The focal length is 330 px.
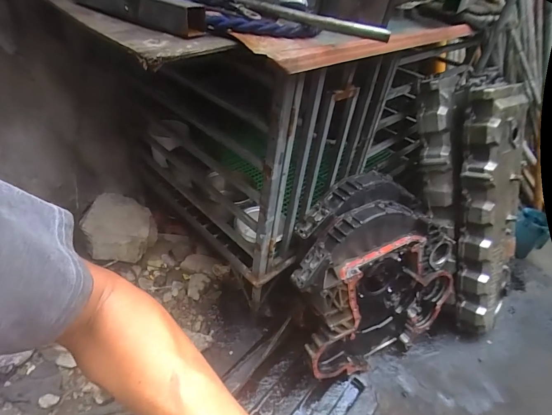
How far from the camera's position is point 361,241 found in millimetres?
1172

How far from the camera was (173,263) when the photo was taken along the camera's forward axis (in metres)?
1.595

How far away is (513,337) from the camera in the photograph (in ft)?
4.968

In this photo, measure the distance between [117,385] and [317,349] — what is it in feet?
3.237

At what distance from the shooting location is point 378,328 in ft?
4.472

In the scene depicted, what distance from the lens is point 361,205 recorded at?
46.30 inches

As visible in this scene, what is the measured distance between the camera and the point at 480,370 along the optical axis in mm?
1378

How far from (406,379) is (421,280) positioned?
421 millimetres

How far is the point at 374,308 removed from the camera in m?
1.338

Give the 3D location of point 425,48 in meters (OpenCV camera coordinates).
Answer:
(0.538, -0.568, 1.174)

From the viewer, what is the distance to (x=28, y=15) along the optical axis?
114.1cm

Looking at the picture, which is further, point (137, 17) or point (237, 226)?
point (237, 226)

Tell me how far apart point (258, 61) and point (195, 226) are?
917 millimetres

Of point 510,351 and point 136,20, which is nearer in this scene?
point 136,20

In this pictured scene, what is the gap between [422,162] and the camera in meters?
1.341

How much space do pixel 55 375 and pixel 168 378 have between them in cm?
120.1

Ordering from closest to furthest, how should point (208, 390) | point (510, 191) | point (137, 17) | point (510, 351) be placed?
point (208, 390)
point (137, 17)
point (510, 191)
point (510, 351)

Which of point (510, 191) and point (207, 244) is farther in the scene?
point (207, 244)

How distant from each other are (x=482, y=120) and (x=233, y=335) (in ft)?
4.205

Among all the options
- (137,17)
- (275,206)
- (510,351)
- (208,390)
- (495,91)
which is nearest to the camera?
(208,390)

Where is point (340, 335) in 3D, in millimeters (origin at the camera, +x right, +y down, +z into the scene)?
(232, 457, 1166)

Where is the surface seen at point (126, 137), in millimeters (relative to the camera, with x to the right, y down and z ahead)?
(-687, -324, 1506)

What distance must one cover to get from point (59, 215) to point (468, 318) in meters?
1.628
